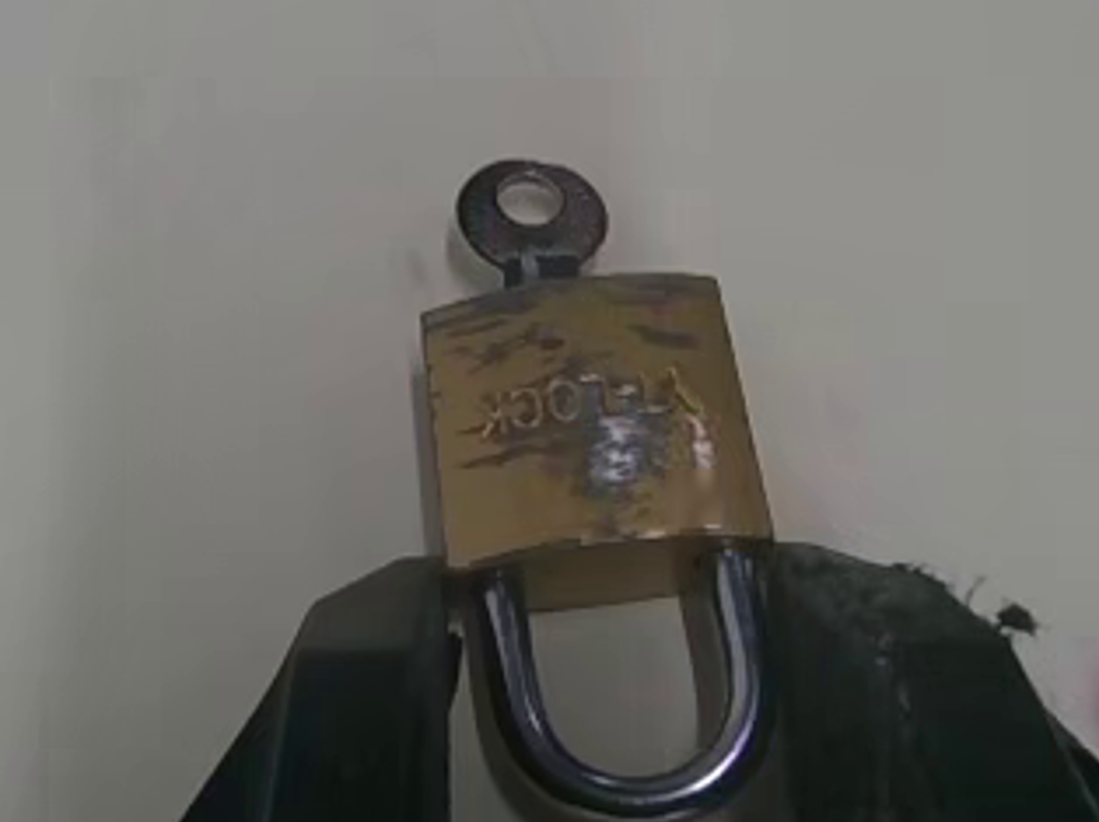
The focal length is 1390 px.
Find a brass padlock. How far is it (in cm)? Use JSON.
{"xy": [586, 400], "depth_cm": 9.8}
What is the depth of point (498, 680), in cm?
9.3
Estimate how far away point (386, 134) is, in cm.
12.4
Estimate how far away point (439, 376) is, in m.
0.102
